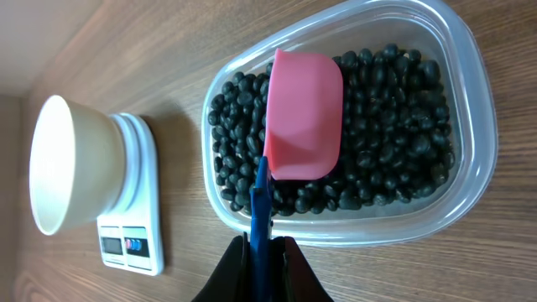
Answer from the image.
What's the distance from my viewpoint to the small scale @ (127, 226)?
a: 36.4 centimetres
b: 64.7 centimetres
c: 115.0 centimetres
=> a
Need to know how long the pink scoop @ (304, 103) is before moving on.
a: 6.7 centimetres
b: 13.0 centimetres
=> a
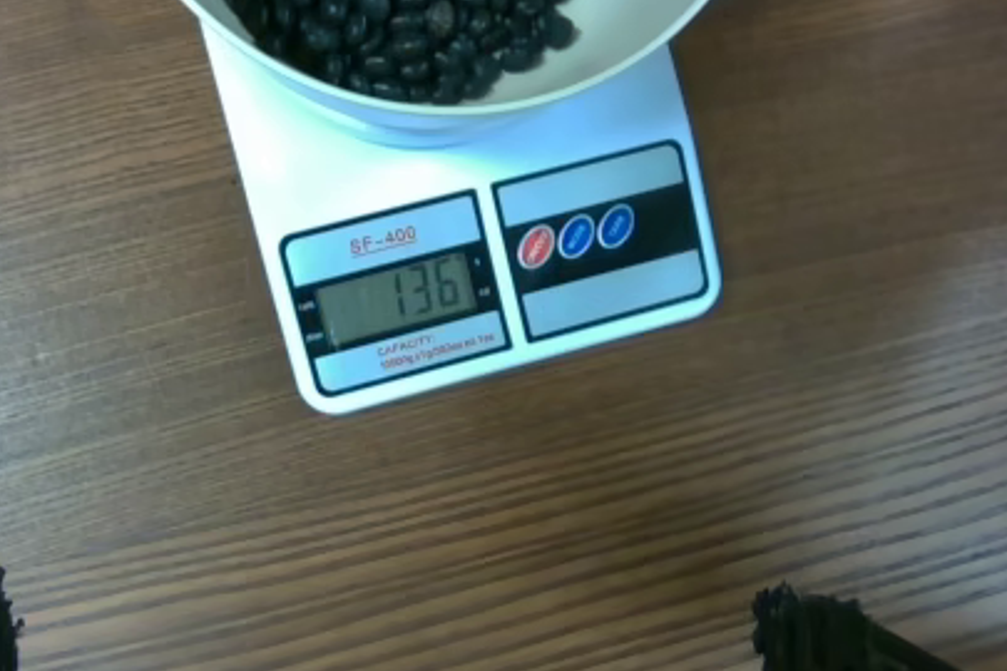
What's the distance from my viewpoint to the scale @ (468, 257)?
a: 40.0 centimetres
b: 27.2 centimetres
=> b
Need to know how long the display @ (381, 304) is before moving on.
a: 5.0 centimetres
b: 7.2 centimetres
=> a
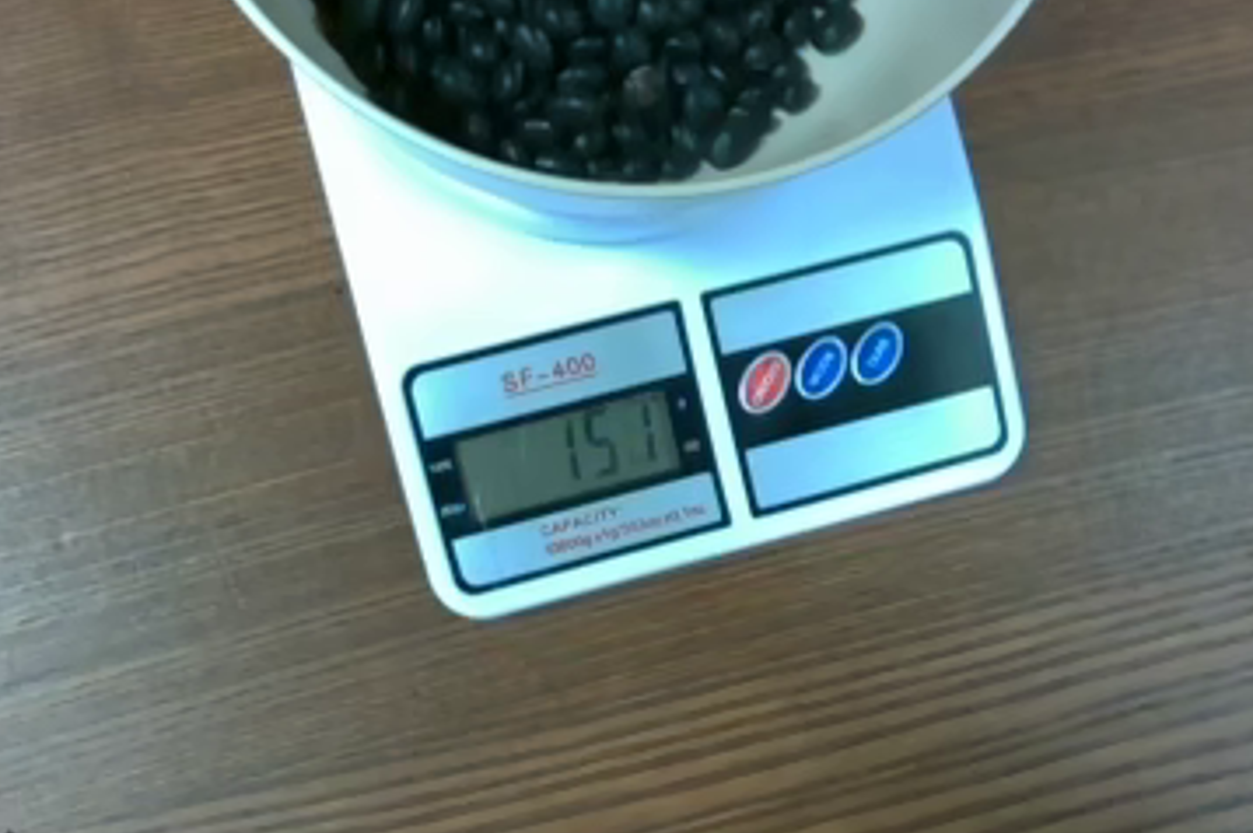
What's the distance from my viewpoint to the display @ (561, 460)?
a: 44.3 centimetres
b: 72.5 centimetres
c: 27.1 centimetres
=> c
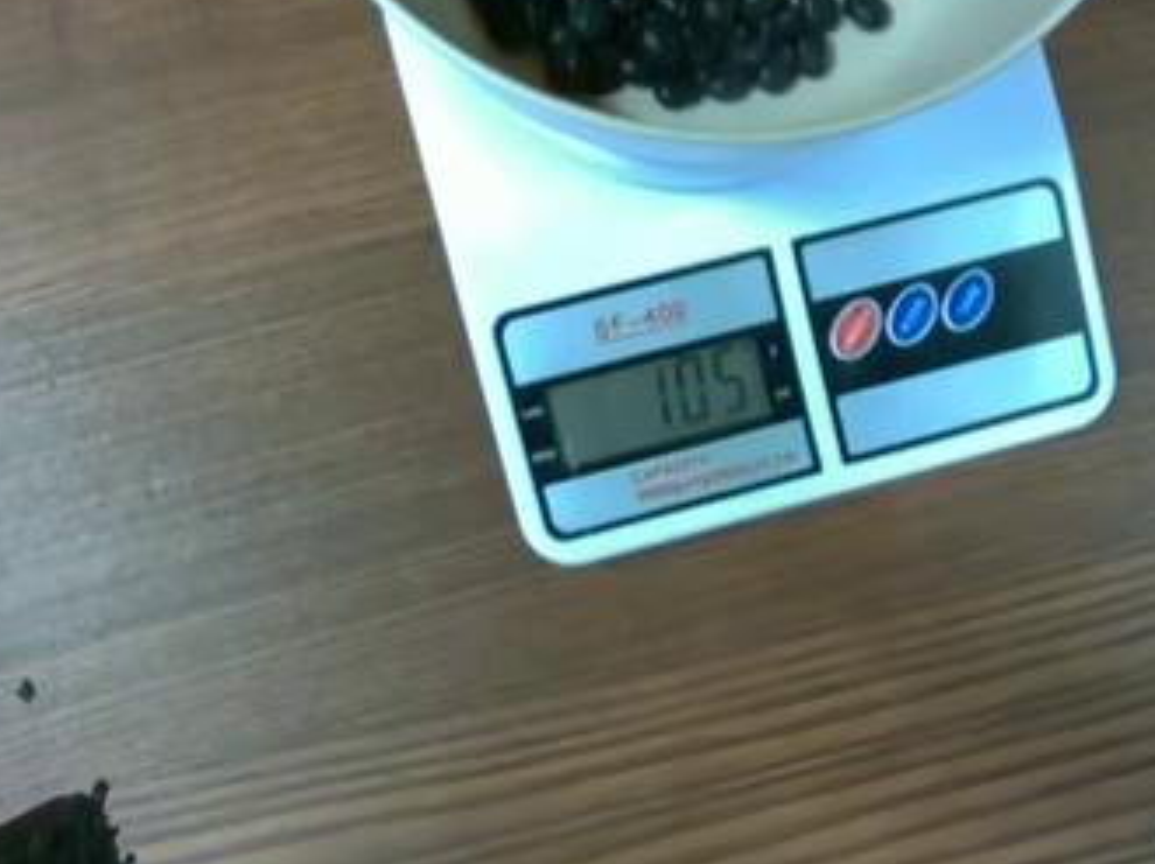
What's the distance from my viewpoint to the small scale @ (768, 341)?
a: 108.7 centimetres
b: 27.2 centimetres
c: 54.3 centimetres
=> b
